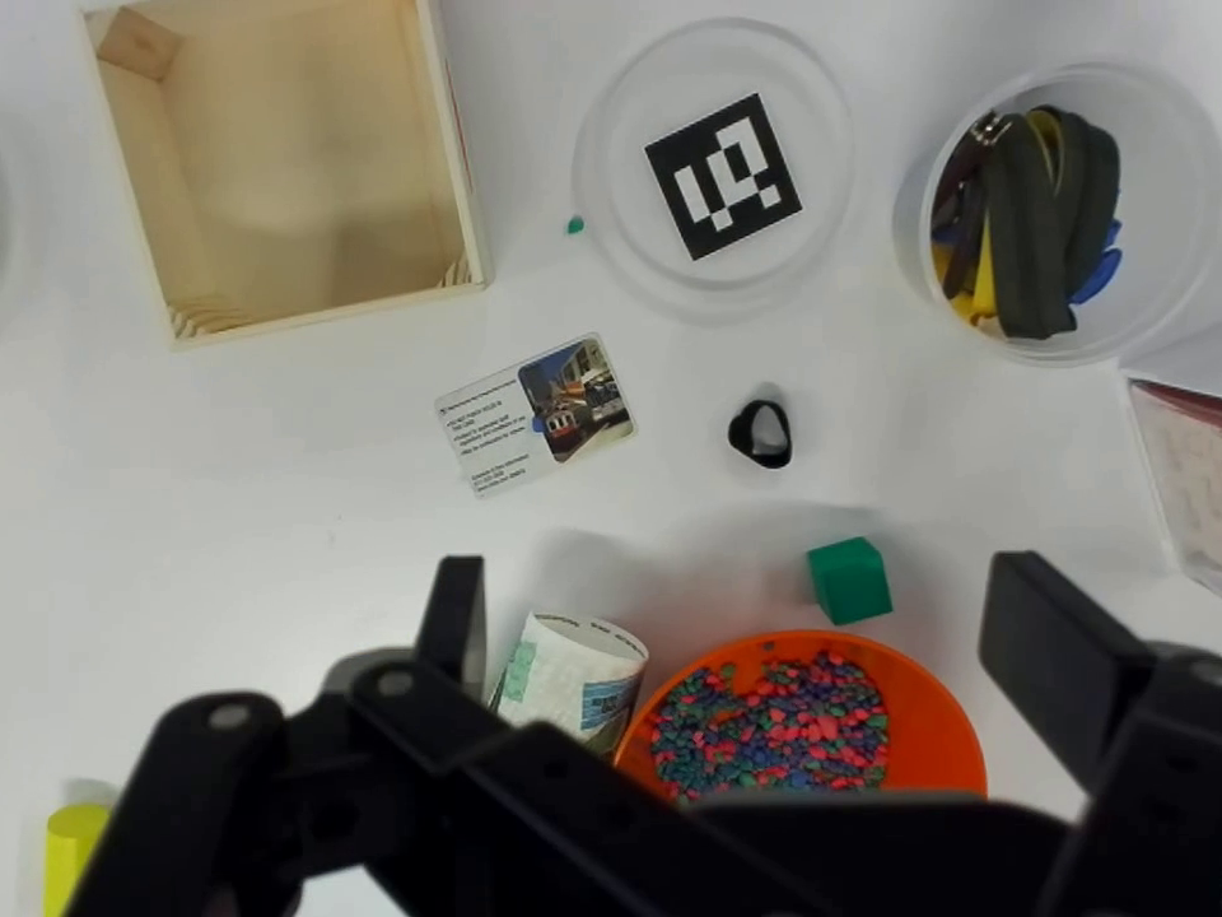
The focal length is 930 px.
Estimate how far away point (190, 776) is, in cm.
9.8
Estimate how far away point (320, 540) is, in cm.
46.7
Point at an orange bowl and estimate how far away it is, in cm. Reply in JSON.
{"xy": [933, 753], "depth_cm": 46.4}
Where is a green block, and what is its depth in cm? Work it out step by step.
Location: (848, 568)
Edge pixels: (814, 590), (883, 572)
Size in the image = sqrt((883 - 814)**2 + (590 - 572)**2) = 71 px
Actual size ~ 3.4 cm
Depth = focal length * actual size / size in the image = 930 * 3.4 / 71 = 44.5 cm
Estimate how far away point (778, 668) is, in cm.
48.2
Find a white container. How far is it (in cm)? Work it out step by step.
Location: (1120, 93)
Edge pixels: (975, 104), (1164, 322)
Size in the image = sqrt((1164 - 975)**2 + (322 - 104)**2) = 289 px
Actual size ~ 11.6 cm
Depth = focal length * actual size / size in the image = 930 * 11.6 / 289 = 37.3 cm
